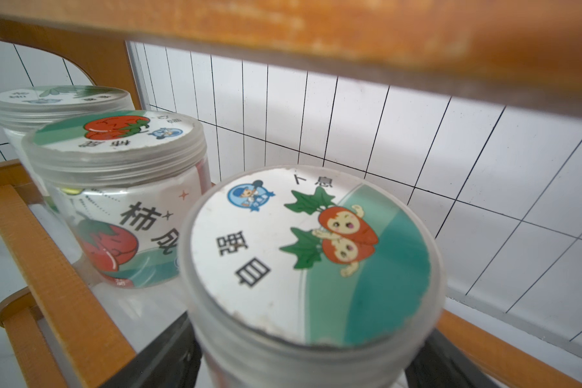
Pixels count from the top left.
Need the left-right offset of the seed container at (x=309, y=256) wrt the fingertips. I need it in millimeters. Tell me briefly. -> For the seed container at (x=309, y=256): 2 mm to the right.
